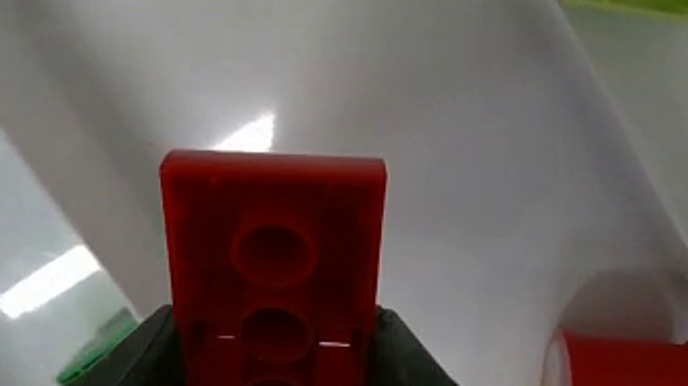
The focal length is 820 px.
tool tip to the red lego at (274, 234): 1.2in
